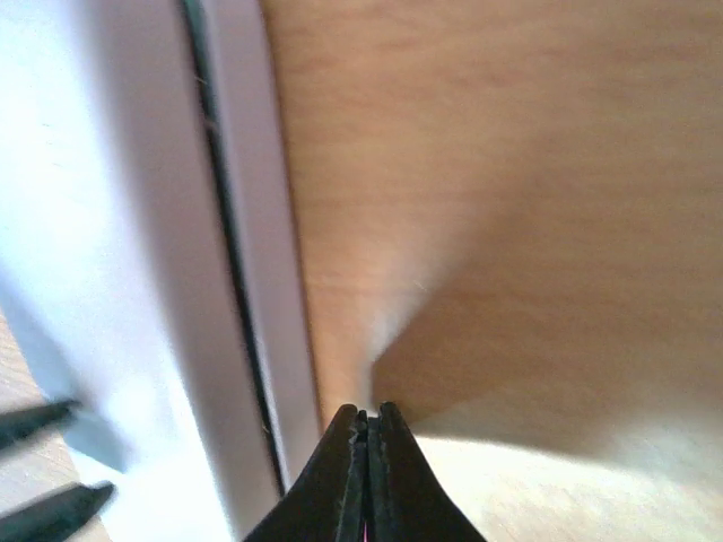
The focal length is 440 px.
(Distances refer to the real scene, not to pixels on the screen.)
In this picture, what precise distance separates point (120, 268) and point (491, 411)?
0.225 ft

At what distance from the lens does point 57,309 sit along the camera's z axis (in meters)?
0.080

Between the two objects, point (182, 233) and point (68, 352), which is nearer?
point (182, 233)

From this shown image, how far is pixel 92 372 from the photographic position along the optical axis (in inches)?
3.30

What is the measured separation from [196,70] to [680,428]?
0.090 meters

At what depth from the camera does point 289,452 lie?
0.317 ft

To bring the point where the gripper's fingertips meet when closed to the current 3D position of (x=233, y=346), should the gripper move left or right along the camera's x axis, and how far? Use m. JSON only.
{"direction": "left", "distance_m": 0.023}

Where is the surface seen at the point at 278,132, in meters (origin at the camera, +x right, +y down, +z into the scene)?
(-0.014, -0.024, 0.077)

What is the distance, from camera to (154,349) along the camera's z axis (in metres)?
0.069

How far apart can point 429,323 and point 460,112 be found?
0.124 ft

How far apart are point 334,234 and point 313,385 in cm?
3.8

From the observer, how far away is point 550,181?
0.205 feet

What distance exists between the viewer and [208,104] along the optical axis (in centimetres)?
6.5

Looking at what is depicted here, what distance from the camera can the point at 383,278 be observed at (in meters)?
0.084

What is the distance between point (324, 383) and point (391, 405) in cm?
2.1

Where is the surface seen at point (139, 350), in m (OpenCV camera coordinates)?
(-0.036, 0.013, 0.071)

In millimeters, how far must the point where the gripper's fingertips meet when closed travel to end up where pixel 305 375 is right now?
17

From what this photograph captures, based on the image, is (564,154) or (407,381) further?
(407,381)

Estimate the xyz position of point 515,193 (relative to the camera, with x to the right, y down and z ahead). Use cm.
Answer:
(2.3, -1.1, 6.5)

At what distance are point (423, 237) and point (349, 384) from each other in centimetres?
4.2

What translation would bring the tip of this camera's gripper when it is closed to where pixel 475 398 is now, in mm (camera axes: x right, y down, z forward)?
(20, -8, -11)

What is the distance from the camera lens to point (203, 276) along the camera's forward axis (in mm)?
67

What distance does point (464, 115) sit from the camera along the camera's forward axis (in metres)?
0.065
